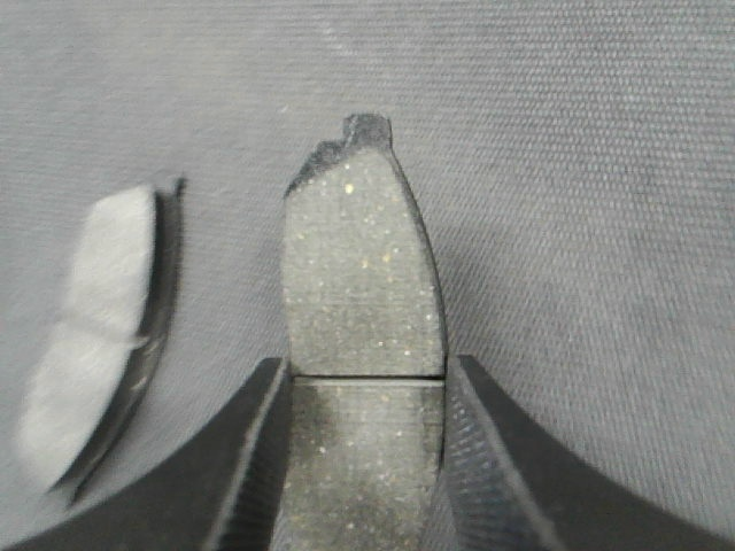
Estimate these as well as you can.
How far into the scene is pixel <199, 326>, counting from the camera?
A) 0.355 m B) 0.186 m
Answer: B
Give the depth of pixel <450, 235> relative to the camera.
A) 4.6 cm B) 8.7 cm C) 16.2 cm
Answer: C
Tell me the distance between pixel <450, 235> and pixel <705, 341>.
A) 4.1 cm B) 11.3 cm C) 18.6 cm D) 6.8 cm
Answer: D
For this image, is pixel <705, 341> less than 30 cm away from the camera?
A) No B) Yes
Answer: B
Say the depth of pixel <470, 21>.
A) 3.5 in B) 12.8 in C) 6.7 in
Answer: C
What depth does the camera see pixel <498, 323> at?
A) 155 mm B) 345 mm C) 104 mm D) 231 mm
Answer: A
